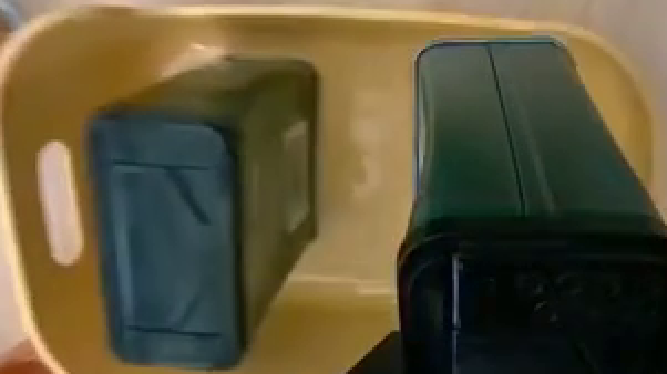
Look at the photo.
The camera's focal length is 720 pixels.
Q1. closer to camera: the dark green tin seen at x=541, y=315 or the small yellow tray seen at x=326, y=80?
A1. The dark green tin.

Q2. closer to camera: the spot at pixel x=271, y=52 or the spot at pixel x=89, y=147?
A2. The spot at pixel x=89, y=147.

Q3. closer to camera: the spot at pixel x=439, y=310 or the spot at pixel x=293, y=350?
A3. The spot at pixel x=439, y=310.

